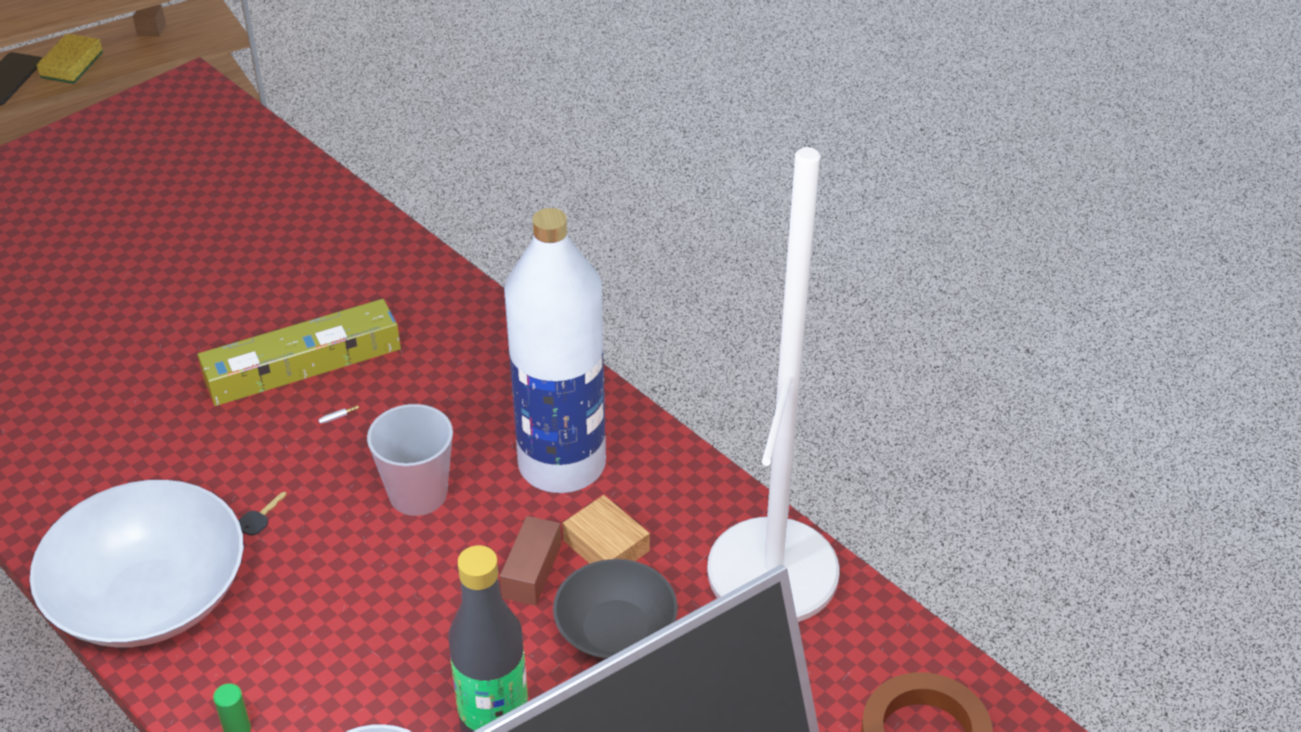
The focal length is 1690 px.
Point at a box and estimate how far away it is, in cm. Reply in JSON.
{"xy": [298, 351], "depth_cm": 175.4}
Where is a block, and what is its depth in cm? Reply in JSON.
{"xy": [605, 533], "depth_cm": 159.3}
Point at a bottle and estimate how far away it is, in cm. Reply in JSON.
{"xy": [557, 359], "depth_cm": 153.8}
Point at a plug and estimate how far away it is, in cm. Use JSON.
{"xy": [336, 414], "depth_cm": 173.2}
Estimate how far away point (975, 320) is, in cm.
286.0
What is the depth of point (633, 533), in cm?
159.3
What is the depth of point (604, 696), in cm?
126.9
